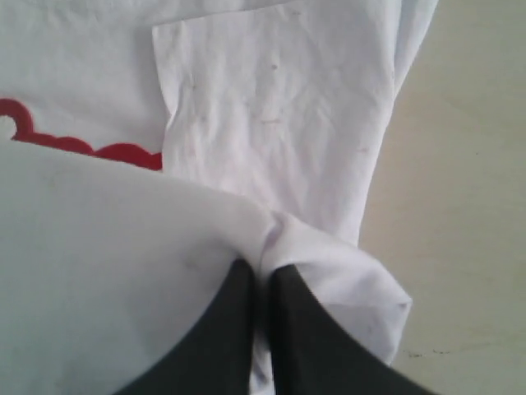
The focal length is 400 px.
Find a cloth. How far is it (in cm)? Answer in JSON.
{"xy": [280, 92], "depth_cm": 25.6}
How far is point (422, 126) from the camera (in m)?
0.252
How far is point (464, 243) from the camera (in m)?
0.245
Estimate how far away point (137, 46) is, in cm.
26.4
